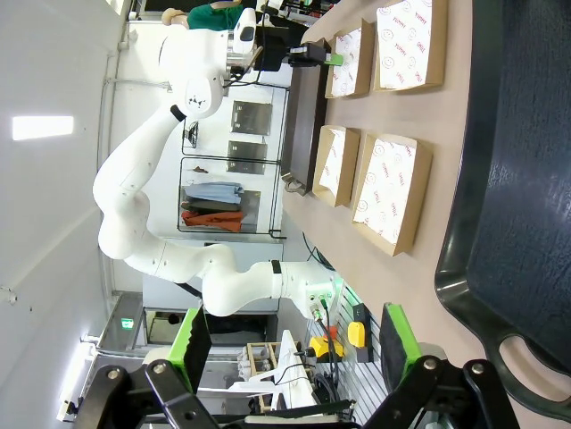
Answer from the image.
Let me know the depth of pixel (x=103, y=119).
Answer:
11.8 ft
From the viewpoint of this shot, is pixel (x=161, y=206) under 20 ft away?
Answer:
yes
What's the spatial distance between pixel (x=272, y=68) and pixel (x=275, y=219)?
Answer:
12.5 ft
Pixel (x=272, y=68): more than 2.6 ft from the lens or not?
Answer:
no
Need the farther of pixel (x=555, y=261) and pixel (x=57, y=258) from the camera.
Answer:
pixel (x=57, y=258)
Estimate depth: pixel (x=275, y=219).
Answer:
14.4 ft
